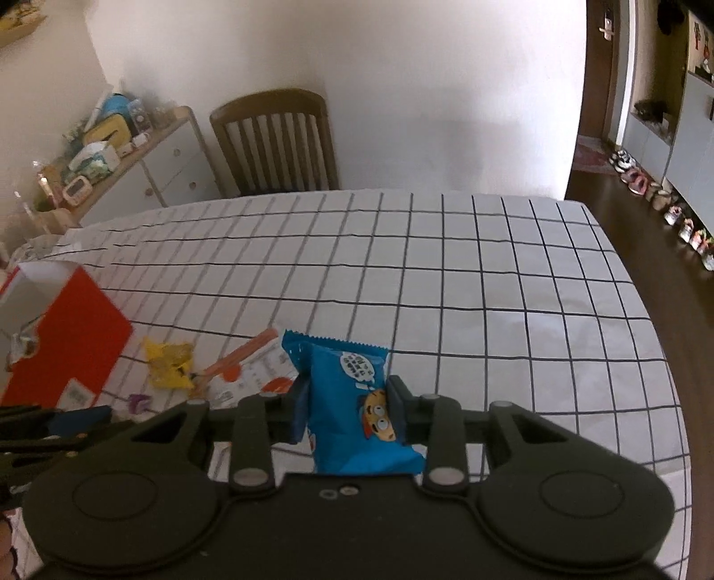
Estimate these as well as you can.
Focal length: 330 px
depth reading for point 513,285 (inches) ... 10.8
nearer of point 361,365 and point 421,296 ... point 361,365
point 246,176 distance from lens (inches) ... 41.7
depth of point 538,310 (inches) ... 10.0
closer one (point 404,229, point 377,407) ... point 377,407
